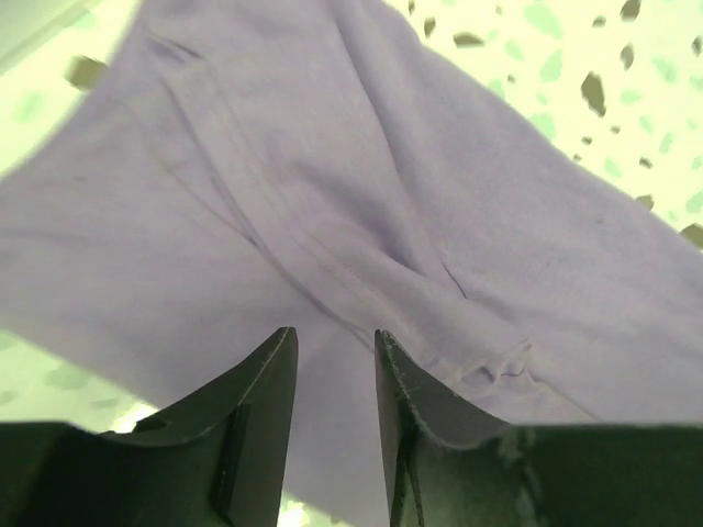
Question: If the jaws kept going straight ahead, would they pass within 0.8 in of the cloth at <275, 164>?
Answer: no

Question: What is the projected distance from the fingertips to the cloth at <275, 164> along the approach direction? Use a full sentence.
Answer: Along the tool axis, the cloth at <275, 164> sits beyond the tool tip by 0.093 m.

